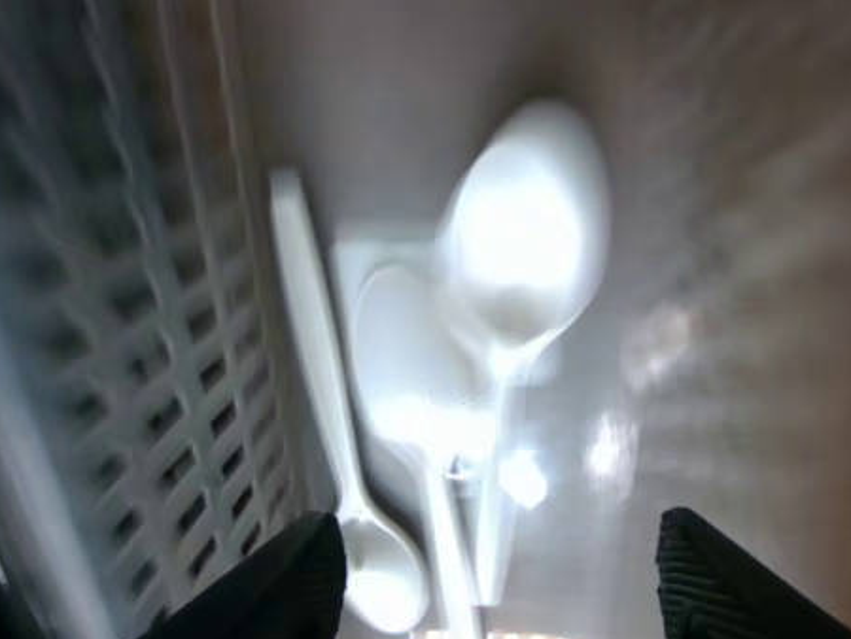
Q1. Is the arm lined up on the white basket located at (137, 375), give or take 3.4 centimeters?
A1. no

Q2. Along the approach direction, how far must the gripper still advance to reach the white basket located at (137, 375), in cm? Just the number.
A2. 3.4

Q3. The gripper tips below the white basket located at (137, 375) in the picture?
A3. yes

